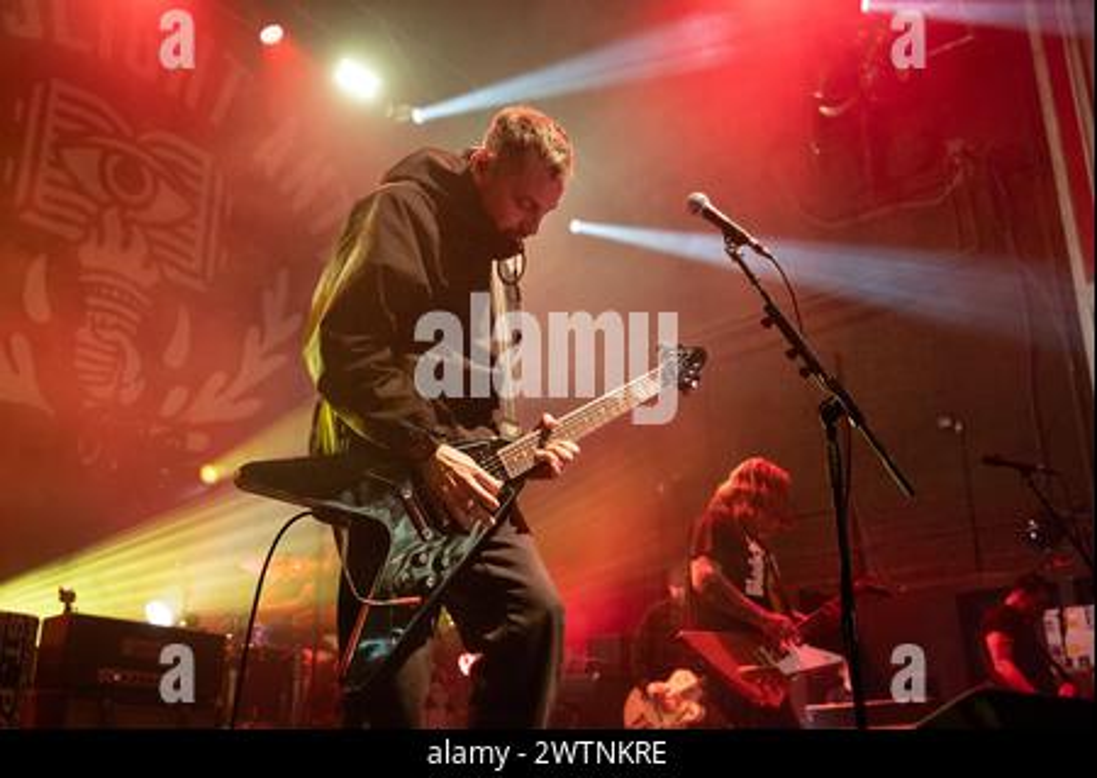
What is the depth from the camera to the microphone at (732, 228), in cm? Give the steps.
Edge pixels: (691, 193), (767, 258)
Physical size parallel to the image plane ≈ 35.0 cm
Size in the image = sqrt((767 - 691)^2 + (258 - 193)^2) = 100 px
Focal length ≈ 880 px
Depth = focal length * physical size / size in the image = 880 * 35.0 / 100 = 308.0 cm
